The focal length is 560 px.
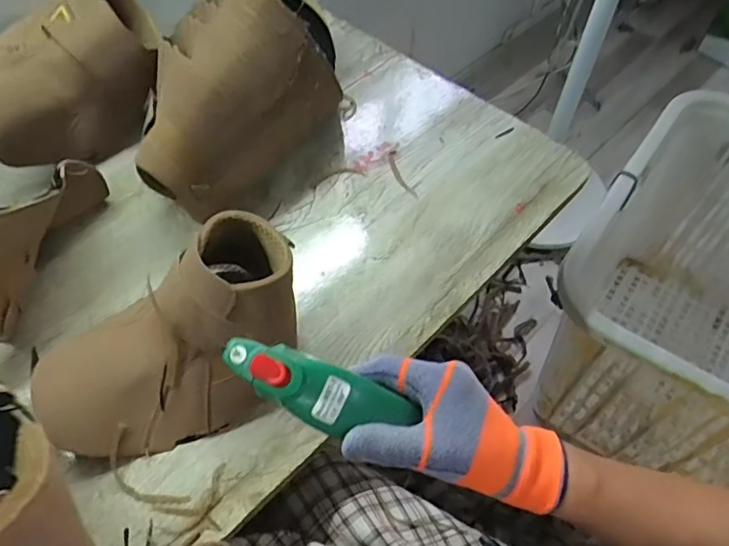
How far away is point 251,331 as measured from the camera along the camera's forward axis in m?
0.470

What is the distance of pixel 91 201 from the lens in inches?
24.71

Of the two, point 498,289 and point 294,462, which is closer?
point 294,462

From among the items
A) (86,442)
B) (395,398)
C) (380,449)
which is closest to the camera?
(380,449)

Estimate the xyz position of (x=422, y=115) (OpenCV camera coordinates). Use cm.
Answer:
(7.9, -21.5, 76.7)

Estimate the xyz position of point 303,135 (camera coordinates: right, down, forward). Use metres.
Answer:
(-0.073, -0.165, 0.674)

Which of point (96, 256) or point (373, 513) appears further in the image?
point (96, 256)

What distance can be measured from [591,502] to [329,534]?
25.5 centimetres

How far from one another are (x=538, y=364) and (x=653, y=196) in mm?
433

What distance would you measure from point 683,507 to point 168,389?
0.394 meters

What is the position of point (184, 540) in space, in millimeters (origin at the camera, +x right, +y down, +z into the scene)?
(-142, 212, 446)

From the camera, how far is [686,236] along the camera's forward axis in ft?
3.863

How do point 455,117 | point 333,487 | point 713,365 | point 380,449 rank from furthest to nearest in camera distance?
point 713,365
point 455,117
point 333,487
point 380,449

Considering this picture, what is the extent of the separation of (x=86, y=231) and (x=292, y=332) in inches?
11.56

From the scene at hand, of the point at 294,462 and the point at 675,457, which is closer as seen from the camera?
the point at 294,462

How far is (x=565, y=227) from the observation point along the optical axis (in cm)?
116.2

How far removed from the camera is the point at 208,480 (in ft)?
1.557

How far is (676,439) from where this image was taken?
83.7cm

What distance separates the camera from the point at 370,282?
0.604 metres

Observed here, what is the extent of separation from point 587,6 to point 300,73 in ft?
2.498

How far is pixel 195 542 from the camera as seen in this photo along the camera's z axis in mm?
446

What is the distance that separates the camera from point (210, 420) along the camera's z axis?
49.4cm

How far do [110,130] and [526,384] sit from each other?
843 mm
